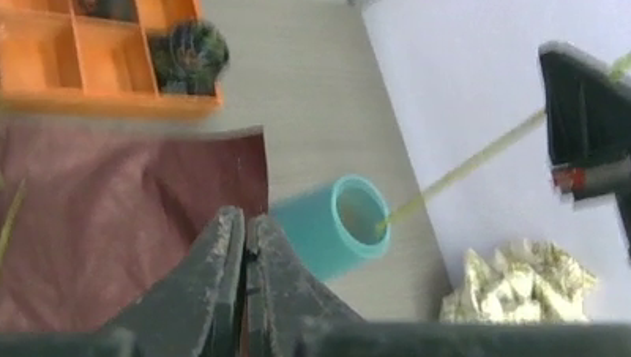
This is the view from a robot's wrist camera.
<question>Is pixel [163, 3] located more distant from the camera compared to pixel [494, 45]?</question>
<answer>no</answer>
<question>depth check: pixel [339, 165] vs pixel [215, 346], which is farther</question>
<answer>pixel [339, 165]</answer>
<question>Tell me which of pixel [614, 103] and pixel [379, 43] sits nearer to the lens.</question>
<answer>pixel [614, 103]</answer>
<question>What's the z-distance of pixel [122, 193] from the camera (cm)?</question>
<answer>65.8</answer>
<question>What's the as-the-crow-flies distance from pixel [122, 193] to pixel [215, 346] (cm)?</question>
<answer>61.0</answer>
